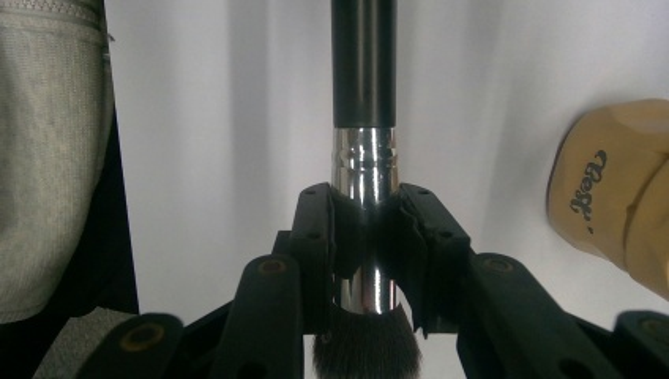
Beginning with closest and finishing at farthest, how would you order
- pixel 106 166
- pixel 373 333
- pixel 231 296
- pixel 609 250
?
pixel 373 333
pixel 609 250
pixel 231 296
pixel 106 166

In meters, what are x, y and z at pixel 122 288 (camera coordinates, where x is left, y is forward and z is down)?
(0.190, 0.307, 0.089)

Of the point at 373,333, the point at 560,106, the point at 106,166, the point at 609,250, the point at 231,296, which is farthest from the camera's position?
the point at 106,166

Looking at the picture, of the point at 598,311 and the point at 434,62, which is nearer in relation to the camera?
the point at 434,62

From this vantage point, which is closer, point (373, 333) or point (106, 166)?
point (373, 333)

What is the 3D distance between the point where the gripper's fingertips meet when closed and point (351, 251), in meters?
0.028

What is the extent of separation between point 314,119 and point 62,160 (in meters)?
0.161

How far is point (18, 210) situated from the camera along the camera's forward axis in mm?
216

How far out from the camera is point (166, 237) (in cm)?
20.0

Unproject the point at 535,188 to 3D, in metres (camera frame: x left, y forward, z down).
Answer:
(-0.120, 0.202, 0.000)

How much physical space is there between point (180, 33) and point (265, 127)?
0.198 ft

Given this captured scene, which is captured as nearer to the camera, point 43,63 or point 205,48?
point 205,48

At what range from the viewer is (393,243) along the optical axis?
87 millimetres

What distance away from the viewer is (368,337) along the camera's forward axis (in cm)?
8.5

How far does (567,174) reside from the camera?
181mm

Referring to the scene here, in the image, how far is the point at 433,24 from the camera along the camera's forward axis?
6.77 inches

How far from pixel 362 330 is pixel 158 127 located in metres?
0.154

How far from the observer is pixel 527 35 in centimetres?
17.6

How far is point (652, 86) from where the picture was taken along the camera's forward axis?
187 millimetres

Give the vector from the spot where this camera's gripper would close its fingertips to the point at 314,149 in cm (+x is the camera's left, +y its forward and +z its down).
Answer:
(1.9, 7.6, -2.9)

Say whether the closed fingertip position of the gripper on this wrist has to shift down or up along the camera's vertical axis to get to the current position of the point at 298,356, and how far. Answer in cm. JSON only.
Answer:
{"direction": "down", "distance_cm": 1.8}

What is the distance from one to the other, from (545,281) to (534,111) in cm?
11.3

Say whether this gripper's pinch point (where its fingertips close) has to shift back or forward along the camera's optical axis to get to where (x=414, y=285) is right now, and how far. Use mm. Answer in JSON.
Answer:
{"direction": "back", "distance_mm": 34}

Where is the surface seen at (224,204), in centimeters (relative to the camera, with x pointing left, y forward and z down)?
(6.2, 19.6, 0.9)

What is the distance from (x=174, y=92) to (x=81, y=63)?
7.6cm

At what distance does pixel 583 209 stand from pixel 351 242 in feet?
0.478

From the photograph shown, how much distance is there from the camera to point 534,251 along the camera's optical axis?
0.215 metres
